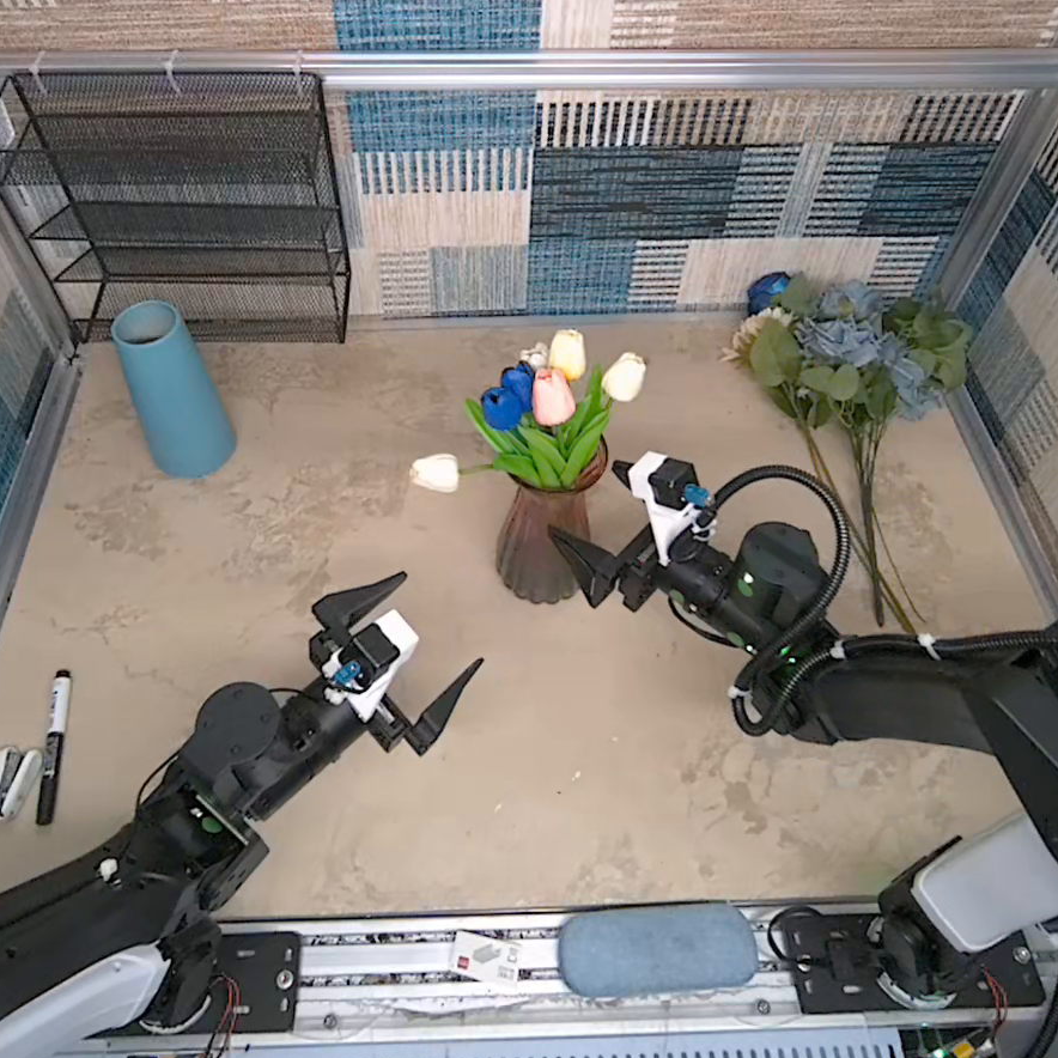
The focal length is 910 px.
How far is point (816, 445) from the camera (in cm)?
110.2
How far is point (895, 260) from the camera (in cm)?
123.7
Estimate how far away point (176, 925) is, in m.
0.609
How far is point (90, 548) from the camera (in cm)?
102.0
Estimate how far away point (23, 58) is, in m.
0.944
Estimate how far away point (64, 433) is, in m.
1.128
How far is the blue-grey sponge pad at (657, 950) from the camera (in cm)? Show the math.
True span ~ 16.1 cm
Opposite edges: (558, 950), (756, 950)
Span in pixels = 756 - 558 = 198 px
Distance = focal length * true span / span in pixels = 910 * 16.1 / 198 = 74.0 cm
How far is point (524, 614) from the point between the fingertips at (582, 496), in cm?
18.1
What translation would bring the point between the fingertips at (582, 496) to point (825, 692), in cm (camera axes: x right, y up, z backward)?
15.2, -12.4, 18.9
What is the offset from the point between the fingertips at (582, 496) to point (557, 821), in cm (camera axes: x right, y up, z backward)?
-2.4, -30.1, 0.7
